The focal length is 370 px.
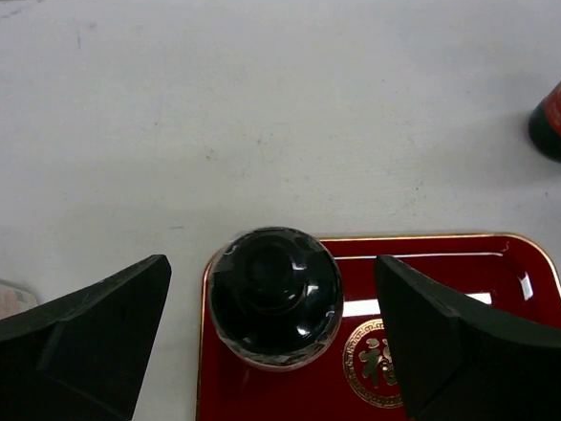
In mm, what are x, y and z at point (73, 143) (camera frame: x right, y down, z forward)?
(-178, -58, 320)

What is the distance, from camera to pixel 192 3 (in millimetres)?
387

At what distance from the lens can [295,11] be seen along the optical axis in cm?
38.0

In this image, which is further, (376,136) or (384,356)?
(376,136)

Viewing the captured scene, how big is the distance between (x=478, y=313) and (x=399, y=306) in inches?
1.39

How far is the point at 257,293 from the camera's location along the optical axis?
0.121 metres

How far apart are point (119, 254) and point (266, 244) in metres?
0.193

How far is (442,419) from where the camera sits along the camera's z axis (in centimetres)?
8.5

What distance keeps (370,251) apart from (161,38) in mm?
286

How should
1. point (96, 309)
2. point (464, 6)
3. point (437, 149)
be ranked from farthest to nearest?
point (464, 6) → point (437, 149) → point (96, 309)

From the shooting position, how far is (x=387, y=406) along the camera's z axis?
0.766 feet

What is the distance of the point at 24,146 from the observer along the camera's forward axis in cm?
32.0

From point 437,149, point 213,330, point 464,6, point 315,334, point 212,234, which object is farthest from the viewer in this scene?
point 464,6

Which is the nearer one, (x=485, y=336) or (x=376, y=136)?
(x=485, y=336)

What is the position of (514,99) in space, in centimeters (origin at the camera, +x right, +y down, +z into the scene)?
(21.0, -9.9, 33.3)

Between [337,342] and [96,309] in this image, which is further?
[337,342]

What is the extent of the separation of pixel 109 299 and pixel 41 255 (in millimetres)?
225

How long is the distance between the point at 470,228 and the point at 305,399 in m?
0.176

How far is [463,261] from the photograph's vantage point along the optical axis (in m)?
0.270

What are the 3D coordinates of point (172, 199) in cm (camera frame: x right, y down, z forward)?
(-8.6, -0.9, 29.7)

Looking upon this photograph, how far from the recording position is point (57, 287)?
269mm

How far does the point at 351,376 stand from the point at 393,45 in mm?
299

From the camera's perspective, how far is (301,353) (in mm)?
144
